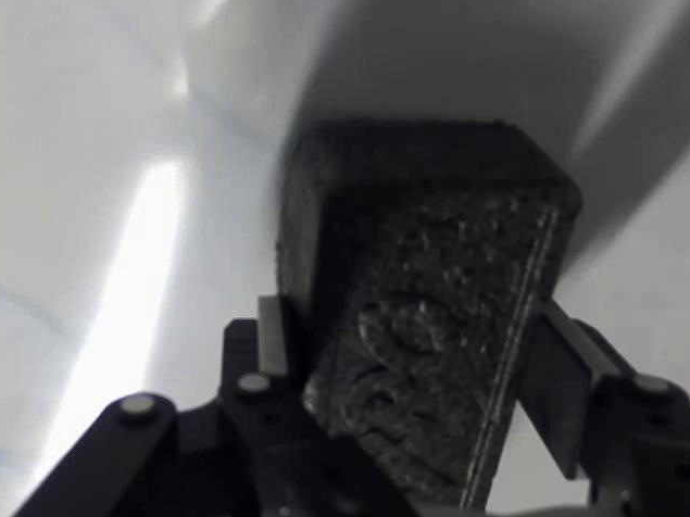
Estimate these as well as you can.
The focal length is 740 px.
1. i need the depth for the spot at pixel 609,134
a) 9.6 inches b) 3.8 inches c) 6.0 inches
c) 6.0 inches
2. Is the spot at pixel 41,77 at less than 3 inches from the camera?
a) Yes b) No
b) No
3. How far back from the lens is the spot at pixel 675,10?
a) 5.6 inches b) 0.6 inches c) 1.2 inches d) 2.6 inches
a) 5.6 inches
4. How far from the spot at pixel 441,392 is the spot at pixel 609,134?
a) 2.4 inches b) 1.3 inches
a) 2.4 inches
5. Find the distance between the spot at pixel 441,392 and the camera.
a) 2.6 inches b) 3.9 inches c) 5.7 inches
c) 5.7 inches
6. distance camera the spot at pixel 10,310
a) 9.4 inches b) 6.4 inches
b) 6.4 inches
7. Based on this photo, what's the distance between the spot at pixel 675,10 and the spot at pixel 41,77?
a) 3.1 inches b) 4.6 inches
b) 4.6 inches
